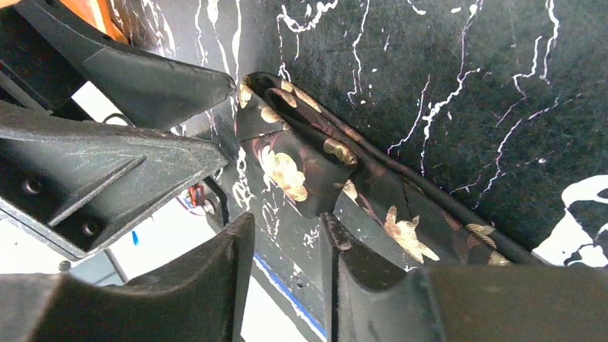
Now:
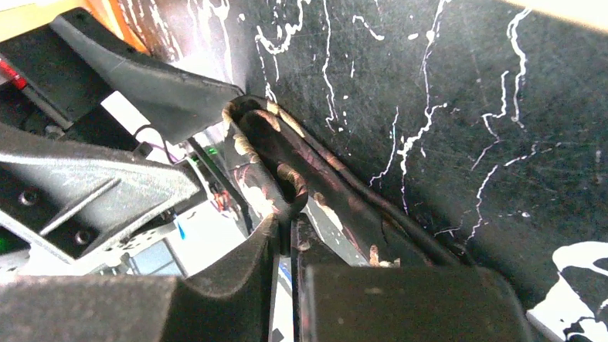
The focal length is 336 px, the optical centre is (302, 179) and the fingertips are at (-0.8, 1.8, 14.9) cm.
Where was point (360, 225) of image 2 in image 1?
[378, 189]
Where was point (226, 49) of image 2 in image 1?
[237, 29]
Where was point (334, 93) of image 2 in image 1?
[361, 67]
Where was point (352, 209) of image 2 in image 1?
[373, 175]
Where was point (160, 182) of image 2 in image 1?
[189, 158]
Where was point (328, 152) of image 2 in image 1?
[346, 125]
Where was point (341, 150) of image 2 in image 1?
[360, 123]
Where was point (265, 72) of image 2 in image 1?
[282, 52]
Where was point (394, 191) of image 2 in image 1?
[412, 157]
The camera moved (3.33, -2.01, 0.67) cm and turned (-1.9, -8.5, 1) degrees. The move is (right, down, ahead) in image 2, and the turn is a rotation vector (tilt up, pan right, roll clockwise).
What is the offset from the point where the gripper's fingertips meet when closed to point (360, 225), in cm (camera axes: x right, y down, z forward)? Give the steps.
Match in image 1: (378, 189)
Lens distortion: small
With the camera's turn undone = (378, 189) rotated by (1.9, 8.5, -1) degrees = (433, 176)
Disparity in x = 433 − 360 = 73 px
Pixels from centre = 433 − 302 = 131 px
Depth = (focal length × move right − pixels from centre × move ahead) / disparity = (336 × 3.33 − 131 × 0.67) / 73 = (1118.88 − 87.77) / 73 = 1031.11 / 73 = 14.1 cm
Right of the camera = (x − centre x) × depth / focal length = (360 − 302) × 14.1 / 336 = 2.4 cm
Down from the camera = (y − centre y) × depth / focal length = (225 − 179) × 14.1 / 336 = 1.9 cm
From the fingertips = (right, down, depth) − fingertips = (2.4, 1.9, 14.1) − (-0.8, 1.8, 14.9) = (3.2, 0.1, -0.8) cm
If I closed now, would that point be between the fingertips? maybe
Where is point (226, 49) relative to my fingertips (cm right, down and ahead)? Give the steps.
Match in image 1: (237, 29)
Lens distortion: small
With the camera's turn undone = (237, 29) rotated by (1.9, 8.5, -1) degrees = (284, 19)
Disparity in x = 284 − 226 = 58 px
Pixels from centre = 284 − 302 = -18 px
Depth = (focal length × move right − pixels from centre × move ahead) / disparity = (336 × 3.33 − (-18) × 0.67) / 58 = (1118.88 − (-12.06)) / 58 = 1130.94 / 58 = 19.5 cm
Right of the camera = (x − centre x) × depth / focal length = (226 − 302) × 19.5 / 336 = -4.4 cm
Down from the camera = (y − centre y) × depth / focal length = (49 − 179) × 19.5 / 336 = -7.5 cm
From the fingertips = (right, down, depth) − fingertips = (-4.4, -7.5, 19.5) − (-0.8, 1.8, 14.9) = (-3.6, -9.3, 4.6) cm
If I closed now, would that point be between the fingertips? no
